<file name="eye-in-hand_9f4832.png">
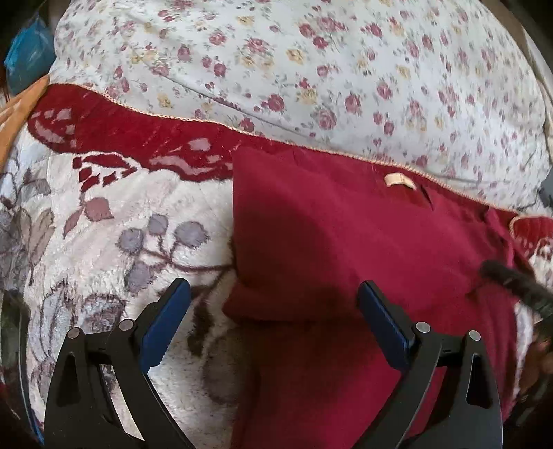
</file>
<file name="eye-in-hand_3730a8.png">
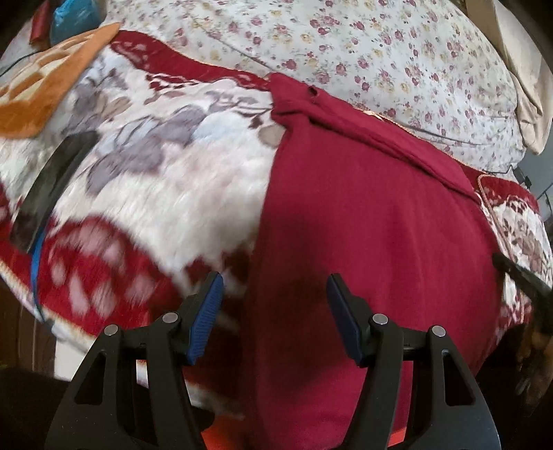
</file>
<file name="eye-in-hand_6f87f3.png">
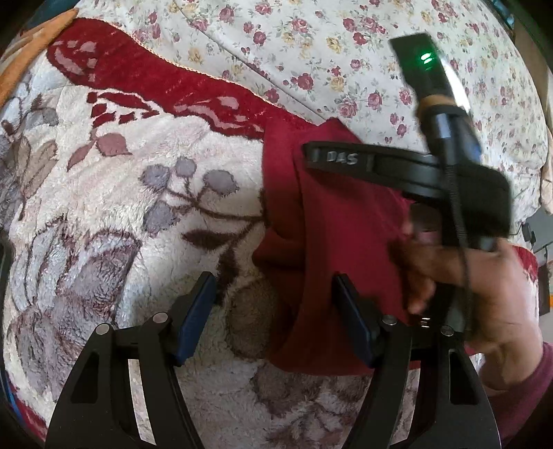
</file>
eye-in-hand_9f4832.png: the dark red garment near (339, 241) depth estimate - 14.2 cm
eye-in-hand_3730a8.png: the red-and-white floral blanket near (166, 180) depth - 14.8 cm
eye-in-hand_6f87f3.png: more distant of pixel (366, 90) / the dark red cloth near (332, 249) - pixel (366, 90)
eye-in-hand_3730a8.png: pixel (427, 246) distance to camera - 17.4 cm
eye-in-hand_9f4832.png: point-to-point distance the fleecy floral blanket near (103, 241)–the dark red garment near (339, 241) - 18.7 cm
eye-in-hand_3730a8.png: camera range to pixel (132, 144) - 16.2 cm
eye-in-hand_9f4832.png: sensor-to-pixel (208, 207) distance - 17.6 cm
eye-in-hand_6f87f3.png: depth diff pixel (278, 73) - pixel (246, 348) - 14.3 cm
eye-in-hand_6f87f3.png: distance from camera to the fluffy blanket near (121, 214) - 10.8 cm
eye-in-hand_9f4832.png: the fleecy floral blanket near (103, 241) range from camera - 13.6 cm
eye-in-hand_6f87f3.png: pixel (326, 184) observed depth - 14.5 cm
